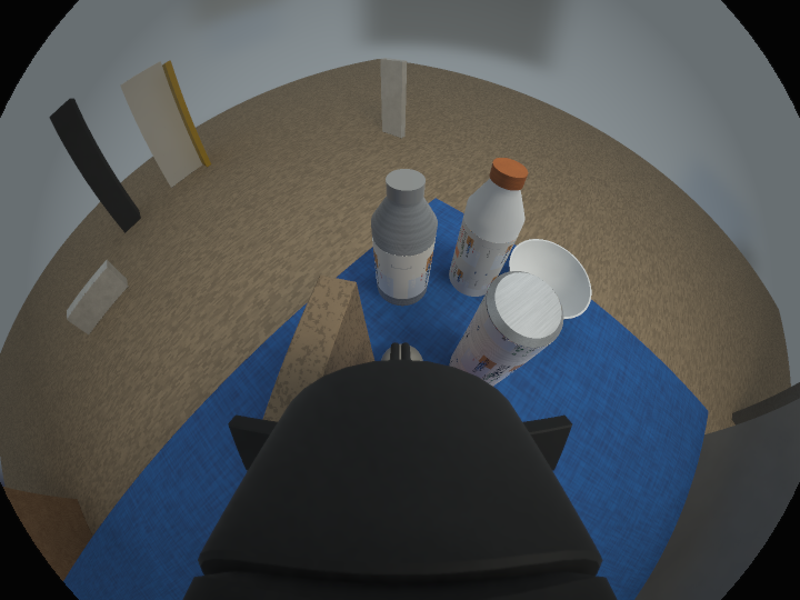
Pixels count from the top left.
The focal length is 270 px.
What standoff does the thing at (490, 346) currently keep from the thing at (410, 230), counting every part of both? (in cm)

7

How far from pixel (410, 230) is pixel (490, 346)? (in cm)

11

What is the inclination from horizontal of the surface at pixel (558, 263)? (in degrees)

59

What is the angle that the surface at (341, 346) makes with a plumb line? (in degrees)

0

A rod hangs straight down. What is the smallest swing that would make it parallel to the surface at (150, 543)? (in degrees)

90

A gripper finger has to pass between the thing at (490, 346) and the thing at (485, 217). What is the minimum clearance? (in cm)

6

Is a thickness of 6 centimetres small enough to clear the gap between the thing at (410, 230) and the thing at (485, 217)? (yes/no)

no

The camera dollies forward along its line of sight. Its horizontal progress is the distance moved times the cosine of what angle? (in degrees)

60

